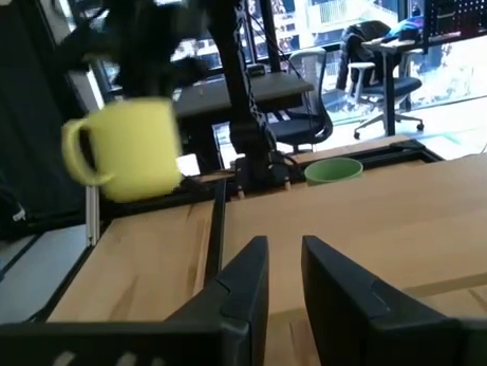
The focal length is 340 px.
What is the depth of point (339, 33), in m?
3.361
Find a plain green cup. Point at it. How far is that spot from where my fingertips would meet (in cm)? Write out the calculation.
Where the fingertips would meet: pixel (289, 249), depth ≈ 10.9 cm
Plain green cup: pixel (335, 169), depth ≈ 56.3 cm
Ahead = object depth - fingertip depth = 56.3 - 10.9 = 45.4 cm
Right of the fingertips ≈ 12.0 cm
Down from the fingertips ≈ -5.3 cm
Distance = √(ahead² + right² + down²) = √(45.4² + 12.0² + (-5.3)²) = 47.3 cm
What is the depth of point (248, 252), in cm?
8.9
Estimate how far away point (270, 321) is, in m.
0.249
